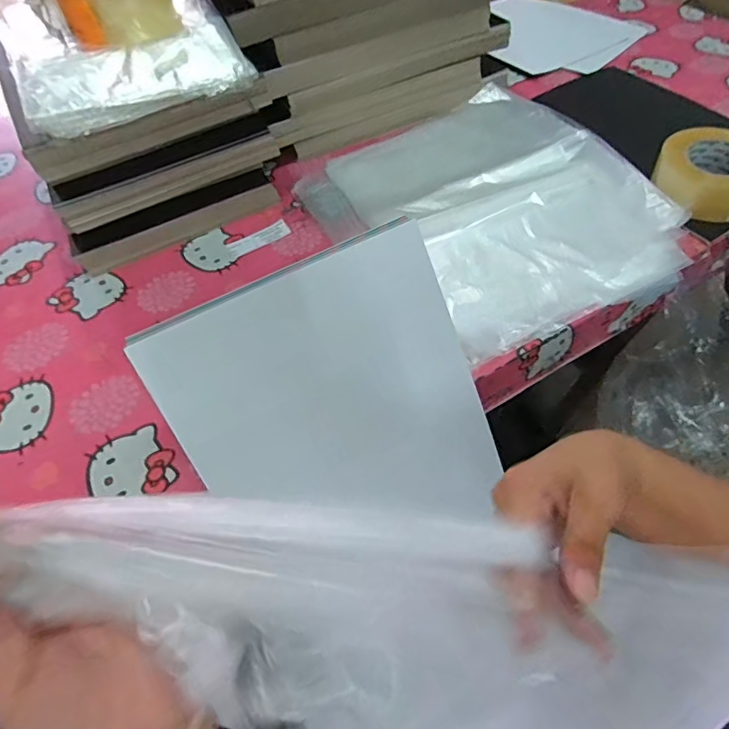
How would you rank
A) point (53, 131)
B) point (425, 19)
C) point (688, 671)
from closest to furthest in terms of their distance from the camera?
point (688, 671) → point (53, 131) → point (425, 19)

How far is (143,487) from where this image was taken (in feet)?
1.596

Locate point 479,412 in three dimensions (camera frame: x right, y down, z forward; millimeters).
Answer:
(115, 44, 489)

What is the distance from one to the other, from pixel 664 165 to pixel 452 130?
11.98 inches

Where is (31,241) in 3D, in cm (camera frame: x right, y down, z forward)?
(-43.9, -16.9, 69.7)

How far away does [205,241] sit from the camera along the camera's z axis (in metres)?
0.663

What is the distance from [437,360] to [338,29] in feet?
1.663

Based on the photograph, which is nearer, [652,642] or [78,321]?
[652,642]

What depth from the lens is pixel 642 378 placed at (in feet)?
2.849

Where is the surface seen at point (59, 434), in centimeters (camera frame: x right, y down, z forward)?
(-29.5, 6.5, 53.1)

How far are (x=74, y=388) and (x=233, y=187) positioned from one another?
0.324 m

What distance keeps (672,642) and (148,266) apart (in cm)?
63.9

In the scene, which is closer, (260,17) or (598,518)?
(598,518)

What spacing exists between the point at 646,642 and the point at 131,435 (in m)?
0.459

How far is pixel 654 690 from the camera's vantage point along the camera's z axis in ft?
0.783

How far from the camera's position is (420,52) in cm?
71.3

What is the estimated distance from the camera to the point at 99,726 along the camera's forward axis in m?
0.236

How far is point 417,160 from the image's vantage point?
688 mm

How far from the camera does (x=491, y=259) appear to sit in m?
0.580

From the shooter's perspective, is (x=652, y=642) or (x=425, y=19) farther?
(x=425, y=19)

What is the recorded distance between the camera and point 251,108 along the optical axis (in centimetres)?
57.3

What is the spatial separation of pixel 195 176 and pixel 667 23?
948mm

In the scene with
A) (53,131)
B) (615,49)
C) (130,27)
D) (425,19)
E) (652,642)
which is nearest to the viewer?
(652,642)
